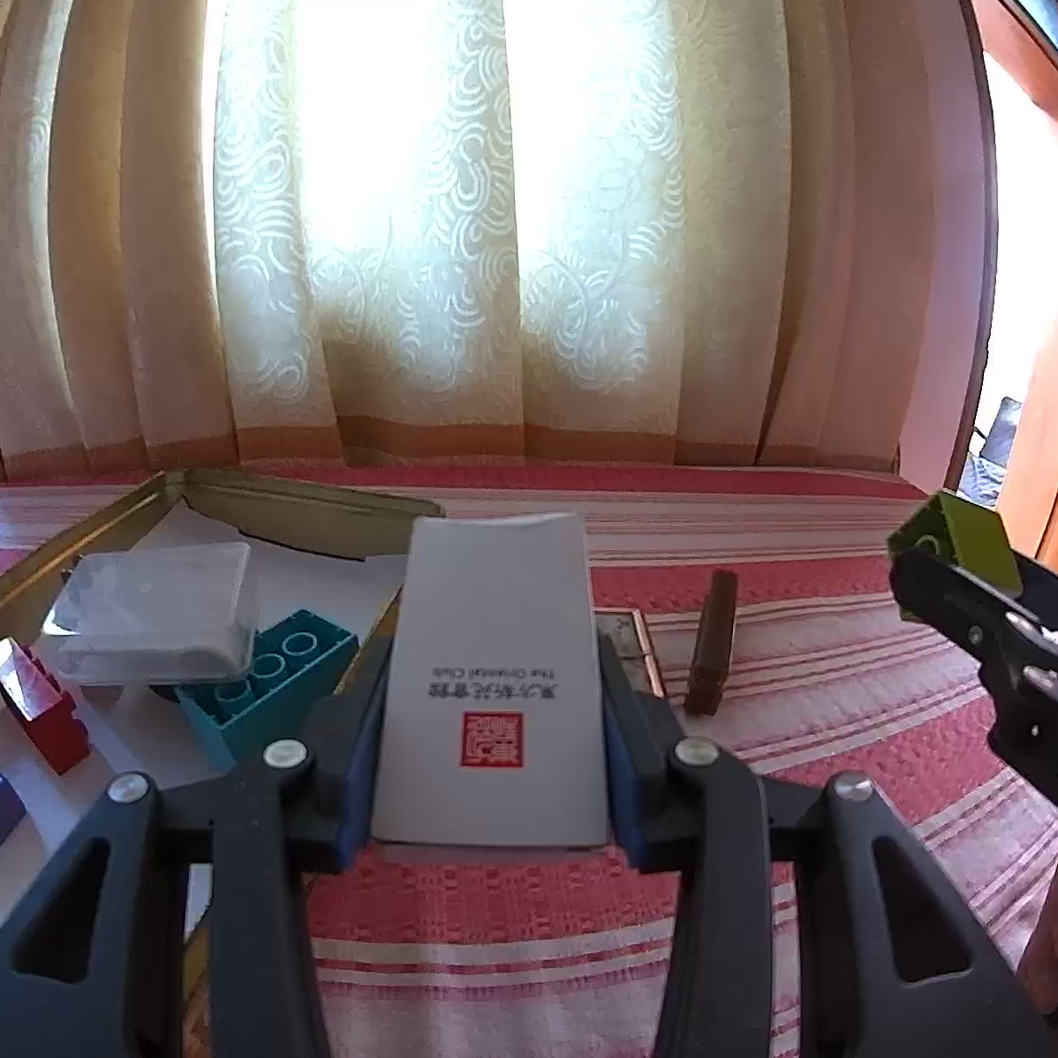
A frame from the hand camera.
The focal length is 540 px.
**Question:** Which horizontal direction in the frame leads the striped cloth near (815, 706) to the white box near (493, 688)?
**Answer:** left

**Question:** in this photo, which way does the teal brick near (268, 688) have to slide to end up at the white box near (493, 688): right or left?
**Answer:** right

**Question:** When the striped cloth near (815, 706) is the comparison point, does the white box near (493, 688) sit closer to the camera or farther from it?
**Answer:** closer

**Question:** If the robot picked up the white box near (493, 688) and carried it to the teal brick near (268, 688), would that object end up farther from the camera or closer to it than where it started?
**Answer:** farther

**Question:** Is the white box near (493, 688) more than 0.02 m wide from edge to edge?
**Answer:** yes

